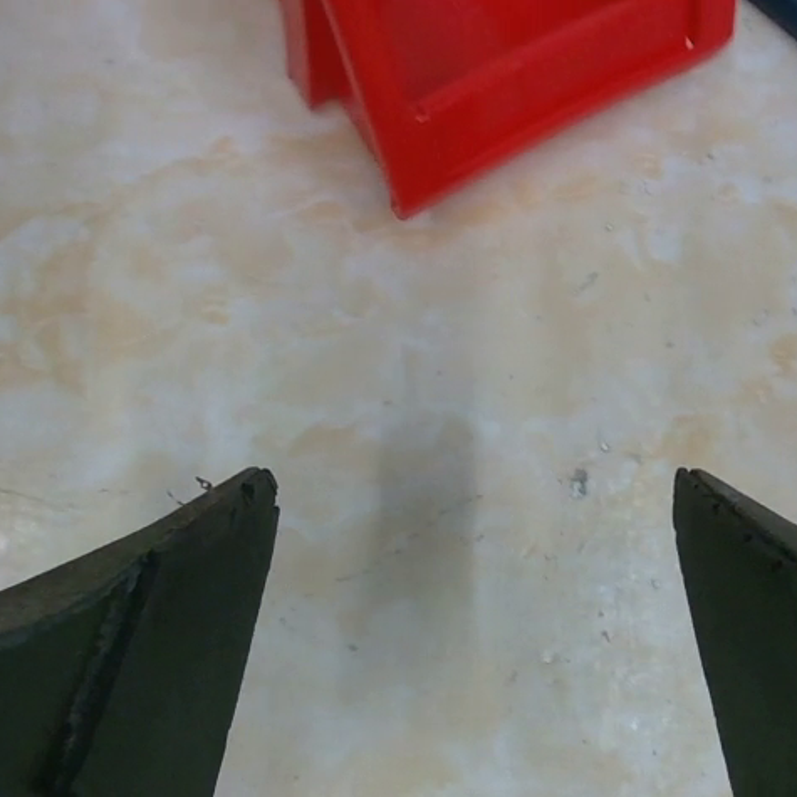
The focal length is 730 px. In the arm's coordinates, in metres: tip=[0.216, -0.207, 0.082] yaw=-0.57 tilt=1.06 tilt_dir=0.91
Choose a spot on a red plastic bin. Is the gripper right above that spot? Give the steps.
Red plastic bin: at (462, 42)
Where the gripper would land: (430, 501)
Gap right in the picture ~ 0.007 m
Gap up in the picture ~ 0.149 m
Picture right, in the arm's axes = (cos(yaw), sin(yaw)) = (cos(-0.57), sin(-0.57)) = (0.842, -0.540)
Picture up, in the arm's axes = (-sin(yaw), cos(yaw)) = (0.540, 0.842)
Move = gap right * picture right + gap up * picture up = 0.007 * (0.842, -0.540) + 0.149 * (0.540, 0.842) = (0.086, 0.122) m
Goal = tip + move = (0.216, -0.207) + (0.086, 0.122) = (0.302, -0.085) m
Distance to move = sqrt(0.086**2 + 0.122**2) = 0.149 m
Lined up (within 0.02 m)? 0.149 >= 0.02, so no
